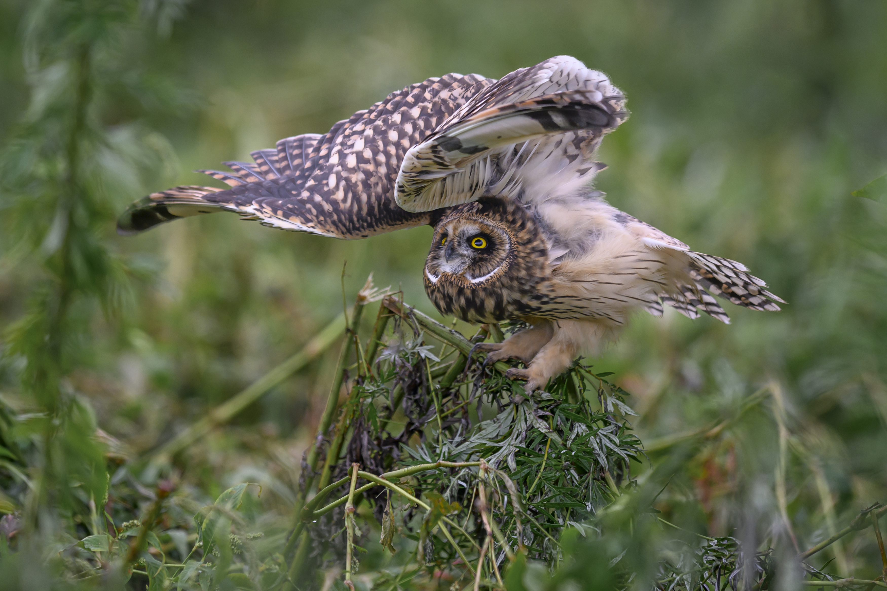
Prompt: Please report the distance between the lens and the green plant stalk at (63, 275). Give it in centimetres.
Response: 58.6 centimetres

